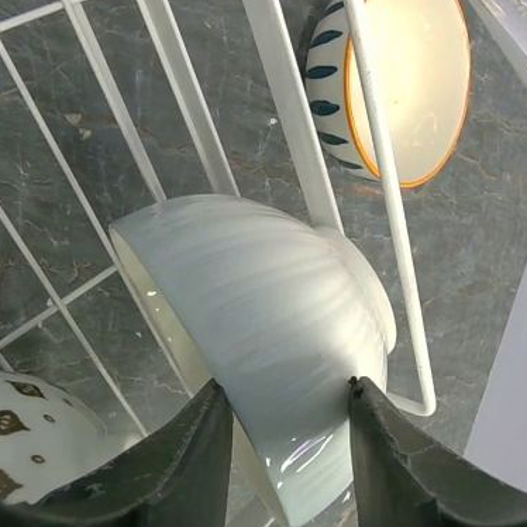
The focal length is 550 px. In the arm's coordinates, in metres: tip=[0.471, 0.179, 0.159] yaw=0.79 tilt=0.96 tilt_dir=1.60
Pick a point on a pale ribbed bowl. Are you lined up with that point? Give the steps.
Pale ribbed bowl: pixel (265, 303)
Where the gripper would land if lowered vertically: (292, 394)
Gap right in the picture ≈ -0.006 m
Gap up in the picture ≈ 0.025 m
Picture right, in the arm's axes = (cos(yaw), sin(yaw)) = (cos(0.79), sin(0.79)) = (0.704, 0.710)
Picture up, in the arm's axes = (-sin(yaw), cos(yaw)) = (-0.710, 0.704)
Move = gap right × picture right + gap up × picture up = -0.006 × (0.704, 0.710) + 0.025 × (-0.710, 0.704) = (-0.022, 0.013) m
Goal = tip + move = (0.471, 0.179) + (-0.022, 0.013) = (0.449, 0.192) m
Distance to move = √((-0.022)² + 0.013²) = 0.026 m
Lined up (within 0.02 m)? 0.026 ≥ 0.02, so no
